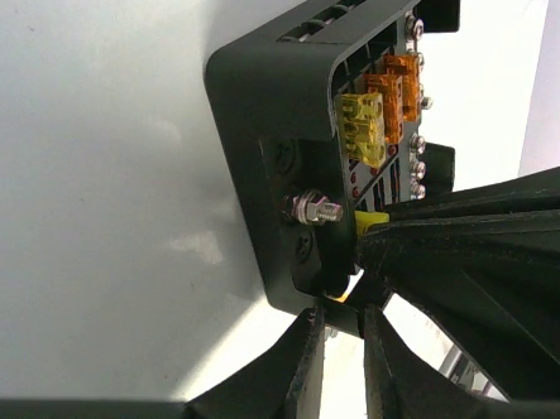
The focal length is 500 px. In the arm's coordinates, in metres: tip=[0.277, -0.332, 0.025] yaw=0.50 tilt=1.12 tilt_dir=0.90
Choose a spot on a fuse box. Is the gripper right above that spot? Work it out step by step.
Fuse box: pixel (305, 111)
Spot straight below the gripper: (321, 311)
Offset right in the picture ≈ -0.016 m
Offset up in the picture ≈ 0.063 m
Picture right, in the arm's axes = (cos(yaw), sin(yaw)) = (cos(0.50), sin(0.50)) = (0.878, 0.479)
Picture up, in the arm's axes = (-sin(yaw), cos(yaw)) = (-0.479, 0.878)
Move = offset right × picture right + offset up × picture up = -0.016 × (0.878, 0.479) + 0.063 × (-0.479, 0.878) = (-0.044, 0.048) m
New position = tip + move = (0.277, -0.332) + (-0.044, 0.048) = (0.233, -0.284) m
Length of the move = √((-0.044)² + 0.048²) = 0.065 m
Lined up (within 0.02 m)? 0.065 ≥ 0.02, so no
